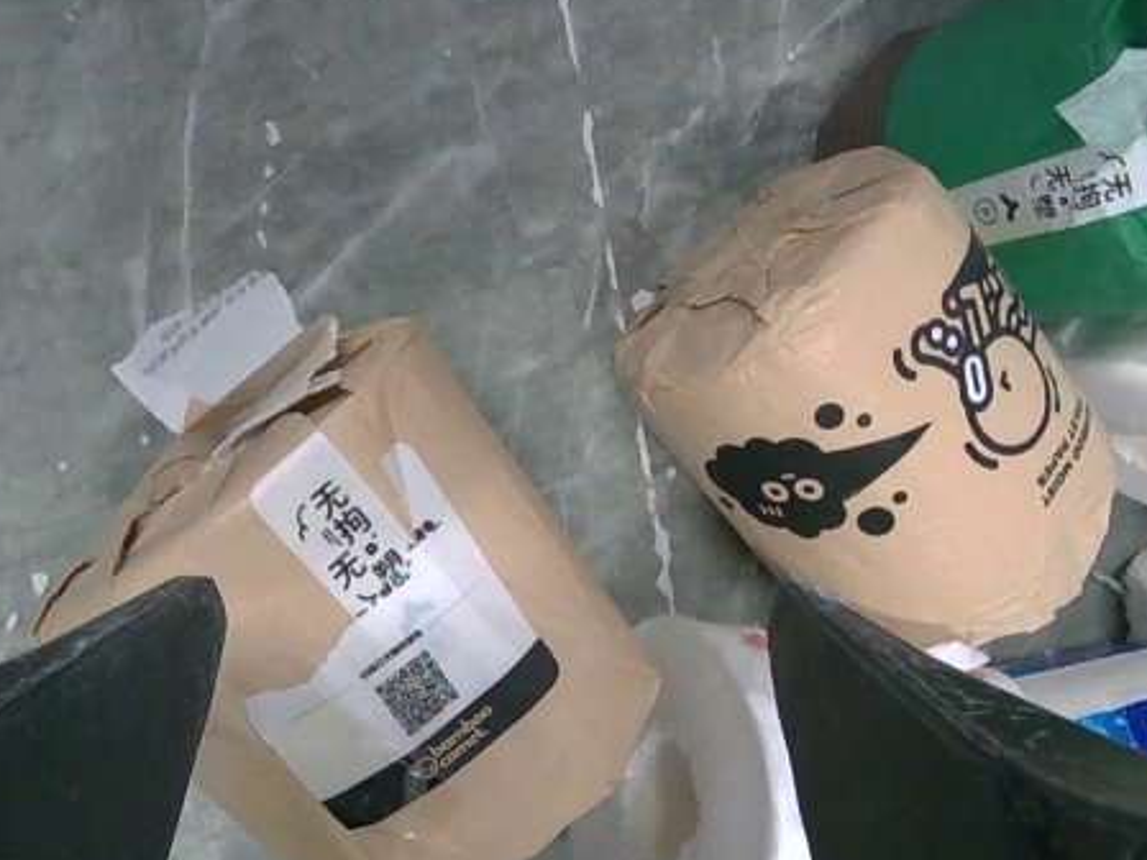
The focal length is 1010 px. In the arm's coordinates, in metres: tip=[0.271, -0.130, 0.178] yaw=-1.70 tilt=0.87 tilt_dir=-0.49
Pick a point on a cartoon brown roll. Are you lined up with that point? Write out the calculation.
Cartoon brown roll: pixel (843, 364)
Spot straight below the gripper: (413, 546)
Gap right in the image: about 0.113 m
Gap up in the image: about 0.041 m
Image right, in the arm's axes = (cos(yaw), sin(yaw)) = (cos(-1.70), sin(-1.70)) = (-0.129, -0.992)
Image up, in the arm's axes = (-sin(yaw), cos(yaw)) = (0.992, -0.129)
Move = gap right * image right + gap up * image up = 0.113 * (-0.129, -0.992) + 0.041 * (0.992, -0.129) = (0.026, -0.117) m
Target = tip + move = (0.271, -0.130) + (0.026, -0.117) = (0.297, -0.247) m
Distance to move = sqrt(0.026^2 + (-0.117)^2) = 0.120 m
Lined up (within 0.02 m)? 0.120 >= 0.02, so no
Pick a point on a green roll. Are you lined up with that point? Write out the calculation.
Green roll: pixel (1127, 113)
Spot straight below the gripper: (413, 546)
Gap right in the image: about 0.176 m
Gap up in the image: about 0.104 m
Image right, in the arm's axes = (cos(yaw), sin(yaw)) = (cos(-1.70), sin(-1.70)) = (-0.129, -0.992)
Image up, in the arm's axes = (-sin(yaw), cos(yaw)) = (0.992, -0.129)
Move = gap right * image right + gap up * image up = 0.176 * (-0.129, -0.992) + 0.104 * (0.992, -0.129) = (0.080, -0.188) m
Target = tip + move = (0.271, -0.130) + (0.080, -0.188) = (0.351, -0.318) m
Distance to move = sqrt(0.080^2 + (-0.188)^2) = 0.204 m
Lined up (within 0.02 m)? 0.204 >= 0.02, so no
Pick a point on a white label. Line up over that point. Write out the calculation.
White label: pixel (1086, 185)
Spot straight below the gripper: (413, 546)
Gap right in the image: about 0.178 m
Gap up in the image: about 0.088 m
Image right, in the arm's axes = (cos(yaw), sin(yaw)) = (cos(-1.70), sin(-1.70)) = (-0.129, -0.992)
Image up, in the arm's axes = (-sin(yaw), cos(yaw)) = (0.992, -0.129)
Move = gap right * image right + gap up * image up = 0.178 * (-0.129, -0.992) + 0.088 * (0.992, -0.129) = (0.064, -0.188) m
Target = tip + move = (0.271, -0.130) + (0.064, -0.188) = (0.335, -0.318) m
Distance to move = sqrt(0.064^2 + (-0.188)^2) = 0.199 m
Lined up already (within 0.02 m)? 0.199 >= 0.02, so no
